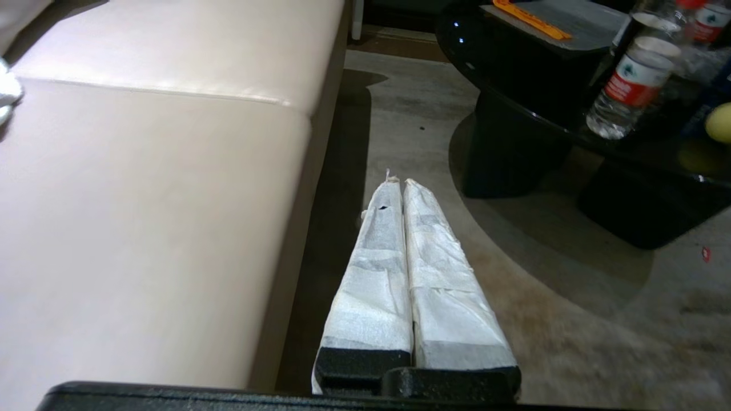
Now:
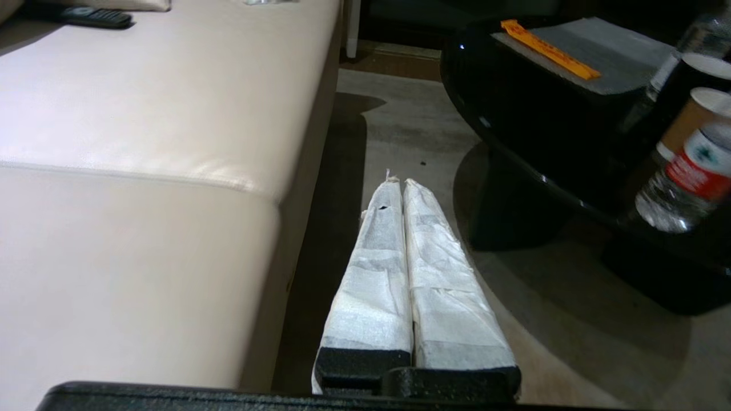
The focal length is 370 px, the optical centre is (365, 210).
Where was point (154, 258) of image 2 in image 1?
[225, 138]
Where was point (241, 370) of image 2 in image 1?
[293, 205]
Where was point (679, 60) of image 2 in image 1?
[631, 19]
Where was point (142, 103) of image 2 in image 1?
[197, 46]
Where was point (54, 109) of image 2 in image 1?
[130, 49]
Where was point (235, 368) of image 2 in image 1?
[289, 201]
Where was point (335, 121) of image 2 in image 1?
[342, 93]
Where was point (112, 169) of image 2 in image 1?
[183, 88]
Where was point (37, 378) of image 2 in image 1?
[163, 194]
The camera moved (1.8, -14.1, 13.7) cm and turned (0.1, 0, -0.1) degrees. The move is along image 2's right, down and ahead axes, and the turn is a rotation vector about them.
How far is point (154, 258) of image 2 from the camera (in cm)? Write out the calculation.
Same point in image 1: (225, 138)
Lens distortion: small
Without the rotation = (225, 138) rotated by (-0.1, 0, 0.1) degrees = (225, 138)
Parallax in y = 138 - 258 = -120 px
Pixels from centre = 138 - 210 = -72 px
Depth = (focal length * move down - pixels from centre * move ahead) / parallax = (370 * (-14.1) - (-72) * 13.7) / (-120) = (-5217 - (-986.4)) / (-120) = -4230.6 / (-120) = 35.3 cm
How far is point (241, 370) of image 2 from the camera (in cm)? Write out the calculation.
Same point in image 1: (293, 205)
Lens distortion: small
Without the rotation = (293, 205) rotated by (-0.1, 0, 0.1) degrees = (293, 206)
Parallax in y = 206 - 370 = -164 px
Pixels from centre = 206 - 210 = -4 px
Depth = (focal length * move down - pixels from centre * move ahead) / parallax = (370 * (-14.1) - (-4) * 13.7) / (-164) = (-5217 - (-54.8)) / (-164) = -5162.2 / (-164) = 31.5 cm
